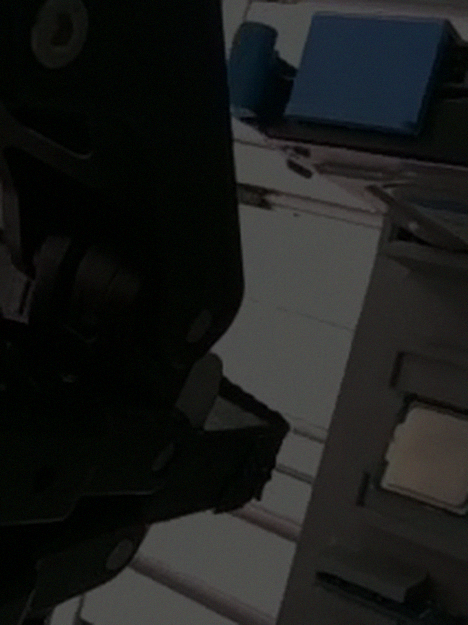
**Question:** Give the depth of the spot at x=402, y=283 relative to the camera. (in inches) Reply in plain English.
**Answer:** The z-distance from the camera to the spot at x=402, y=283 is 12.4 in.

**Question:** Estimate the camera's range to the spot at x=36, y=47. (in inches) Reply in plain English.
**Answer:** The camera sees the spot at x=36, y=47 at a depth of 2.8 in.

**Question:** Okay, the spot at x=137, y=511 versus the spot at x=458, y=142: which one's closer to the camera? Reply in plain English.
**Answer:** Of the spot at x=137, y=511 and the spot at x=458, y=142, the one in front from the camera's view is the spot at x=137, y=511.

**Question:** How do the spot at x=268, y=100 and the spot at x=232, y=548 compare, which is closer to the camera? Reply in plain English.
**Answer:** Depth-wise, of the spot at x=268, y=100 and the spot at x=232, y=548, the nearer is the spot at x=268, y=100.

